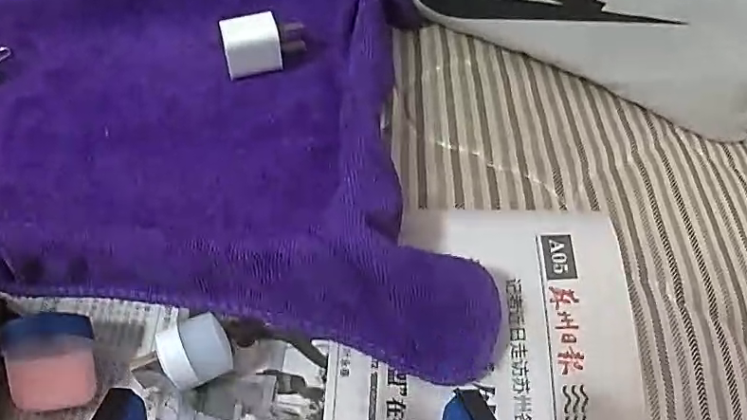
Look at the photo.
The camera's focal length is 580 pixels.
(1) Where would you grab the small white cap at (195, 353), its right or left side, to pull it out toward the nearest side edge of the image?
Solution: Left.
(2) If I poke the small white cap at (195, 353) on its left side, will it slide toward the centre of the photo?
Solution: Yes.
